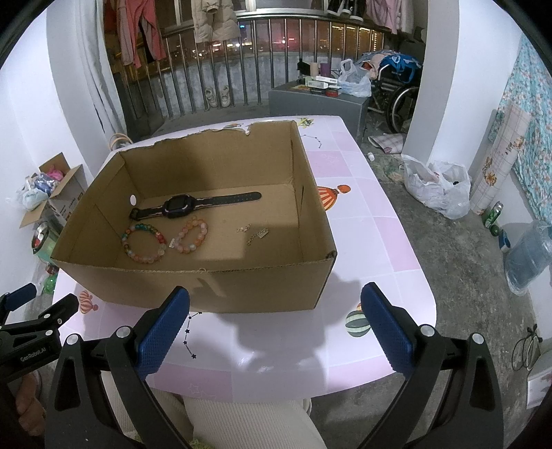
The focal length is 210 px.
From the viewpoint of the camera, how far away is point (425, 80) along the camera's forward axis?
2.524 ft

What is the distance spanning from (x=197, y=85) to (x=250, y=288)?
2382mm

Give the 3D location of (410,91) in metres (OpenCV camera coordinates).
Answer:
(1.023, -1.020, 1.081)

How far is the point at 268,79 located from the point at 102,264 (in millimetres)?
2256

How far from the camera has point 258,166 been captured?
0.326 meters

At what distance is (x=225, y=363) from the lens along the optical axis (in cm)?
18.8

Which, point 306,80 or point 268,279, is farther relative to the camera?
point 306,80

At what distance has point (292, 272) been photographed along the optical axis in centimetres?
14.1

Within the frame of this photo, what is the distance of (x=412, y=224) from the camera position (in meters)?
0.887

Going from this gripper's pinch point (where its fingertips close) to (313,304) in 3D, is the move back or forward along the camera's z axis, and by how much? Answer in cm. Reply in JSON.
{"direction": "forward", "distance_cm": 7.6}

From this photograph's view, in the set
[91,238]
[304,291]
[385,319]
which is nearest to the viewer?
[385,319]

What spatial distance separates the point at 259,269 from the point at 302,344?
12.2cm

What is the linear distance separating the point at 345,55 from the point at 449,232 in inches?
78.06

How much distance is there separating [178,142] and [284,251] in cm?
22.6

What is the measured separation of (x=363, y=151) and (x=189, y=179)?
1295mm

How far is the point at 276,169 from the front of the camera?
33.1cm

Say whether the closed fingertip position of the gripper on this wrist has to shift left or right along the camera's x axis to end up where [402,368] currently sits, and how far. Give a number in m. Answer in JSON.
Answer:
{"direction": "right", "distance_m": 0.046}

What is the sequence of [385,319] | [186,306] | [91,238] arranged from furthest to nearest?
[91,238], [186,306], [385,319]

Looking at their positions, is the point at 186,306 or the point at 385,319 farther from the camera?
the point at 186,306

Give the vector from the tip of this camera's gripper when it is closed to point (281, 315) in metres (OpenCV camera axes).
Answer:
(0.008, 0.058, 0.091)

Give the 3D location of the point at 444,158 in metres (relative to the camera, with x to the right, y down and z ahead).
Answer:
(1.051, -0.435, 0.931)

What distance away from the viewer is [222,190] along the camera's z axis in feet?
1.155

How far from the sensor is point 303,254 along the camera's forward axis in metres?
0.253

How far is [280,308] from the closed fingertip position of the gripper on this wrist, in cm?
9.3

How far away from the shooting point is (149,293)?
0.169m

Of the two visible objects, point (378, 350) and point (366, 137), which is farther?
point (366, 137)

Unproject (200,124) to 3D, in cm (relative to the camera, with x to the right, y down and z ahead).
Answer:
(-68.0, -97.3, 173.6)
